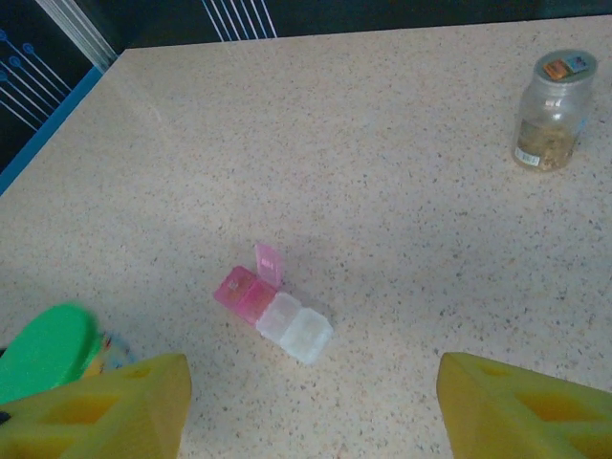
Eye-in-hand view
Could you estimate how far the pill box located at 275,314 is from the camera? Somewhere near 322 mm.
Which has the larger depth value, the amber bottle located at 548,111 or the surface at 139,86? That would be the surface at 139,86.
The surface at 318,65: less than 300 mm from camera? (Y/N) N
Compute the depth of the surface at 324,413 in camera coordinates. Around 291 mm.
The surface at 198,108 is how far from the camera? About 566 mm from the camera.
